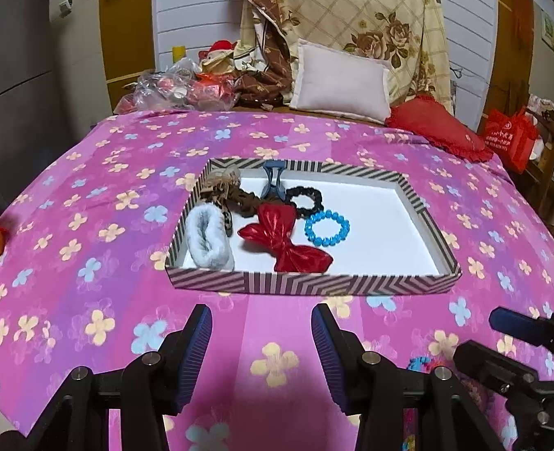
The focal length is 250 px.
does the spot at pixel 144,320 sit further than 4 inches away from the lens Yep
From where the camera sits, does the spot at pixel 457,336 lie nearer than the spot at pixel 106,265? Yep
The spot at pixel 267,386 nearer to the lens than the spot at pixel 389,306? Yep
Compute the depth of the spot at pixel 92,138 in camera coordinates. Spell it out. Twenty-two inches
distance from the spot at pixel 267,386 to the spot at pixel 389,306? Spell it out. Six inches
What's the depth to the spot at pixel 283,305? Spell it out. Nine inches
